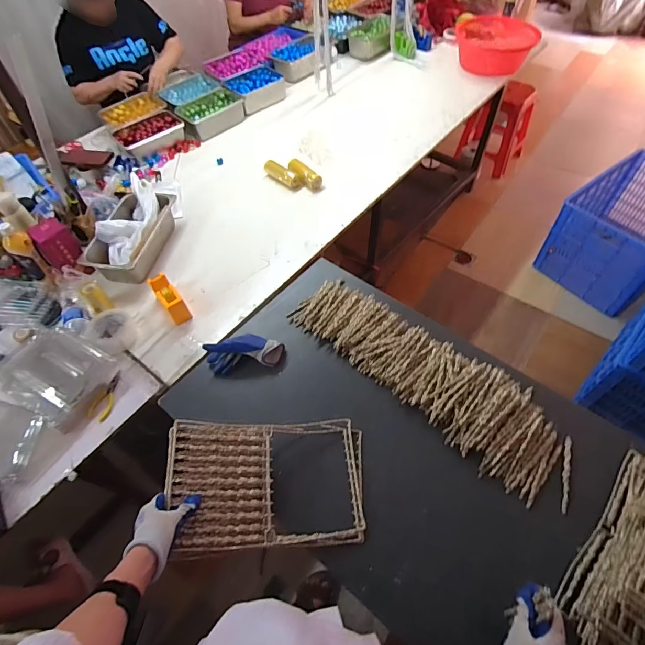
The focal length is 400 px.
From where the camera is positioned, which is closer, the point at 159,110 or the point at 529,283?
the point at 159,110

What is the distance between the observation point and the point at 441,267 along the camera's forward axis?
210.7 cm

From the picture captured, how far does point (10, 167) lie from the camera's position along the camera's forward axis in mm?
1421

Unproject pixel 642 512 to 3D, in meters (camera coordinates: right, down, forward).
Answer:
(0.540, 0.322, 0.674)

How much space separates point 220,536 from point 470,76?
2037 millimetres

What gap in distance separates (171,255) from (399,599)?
3.422ft

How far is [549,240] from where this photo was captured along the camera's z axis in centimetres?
192.5

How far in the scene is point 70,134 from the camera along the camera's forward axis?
198.8 centimetres

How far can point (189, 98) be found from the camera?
5.457ft

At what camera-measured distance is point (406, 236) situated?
7.345 ft

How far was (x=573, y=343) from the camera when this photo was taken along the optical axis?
1.710m

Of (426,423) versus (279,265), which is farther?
(279,265)

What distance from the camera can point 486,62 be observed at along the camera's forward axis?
6.001 feet

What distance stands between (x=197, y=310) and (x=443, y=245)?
60.91 inches

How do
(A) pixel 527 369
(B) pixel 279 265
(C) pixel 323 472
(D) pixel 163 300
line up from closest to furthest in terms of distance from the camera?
(C) pixel 323 472
(D) pixel 163 300
(B) pixel 279 265
(A) pixel 527 369

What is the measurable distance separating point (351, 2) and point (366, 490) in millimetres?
2470

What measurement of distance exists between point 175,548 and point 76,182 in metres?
1.287

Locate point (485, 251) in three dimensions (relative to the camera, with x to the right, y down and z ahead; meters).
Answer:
(0.880, -0.383, 2.151)

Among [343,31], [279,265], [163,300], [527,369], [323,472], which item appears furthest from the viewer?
[343,31]

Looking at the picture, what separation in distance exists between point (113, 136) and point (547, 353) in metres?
1.953

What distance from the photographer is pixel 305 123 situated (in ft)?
5.336

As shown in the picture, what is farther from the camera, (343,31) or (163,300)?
(343,31)

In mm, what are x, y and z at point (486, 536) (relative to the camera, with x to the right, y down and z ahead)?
(301, 394, 734)
